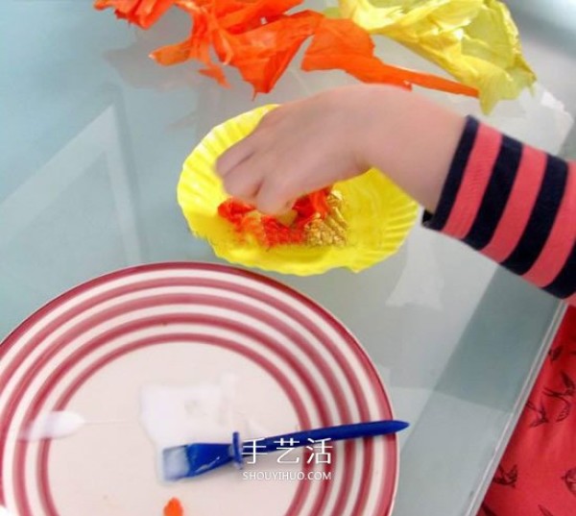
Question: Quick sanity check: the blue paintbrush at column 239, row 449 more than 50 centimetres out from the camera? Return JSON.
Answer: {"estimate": true}

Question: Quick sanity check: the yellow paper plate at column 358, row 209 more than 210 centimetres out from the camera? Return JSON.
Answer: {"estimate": false}

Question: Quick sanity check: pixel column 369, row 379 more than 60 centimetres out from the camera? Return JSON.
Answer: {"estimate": true}

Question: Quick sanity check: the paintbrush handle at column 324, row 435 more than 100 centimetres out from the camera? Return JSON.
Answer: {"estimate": false}

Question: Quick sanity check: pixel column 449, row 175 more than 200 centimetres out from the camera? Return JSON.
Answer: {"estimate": false}

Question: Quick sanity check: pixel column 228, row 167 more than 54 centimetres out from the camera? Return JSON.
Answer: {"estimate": true}

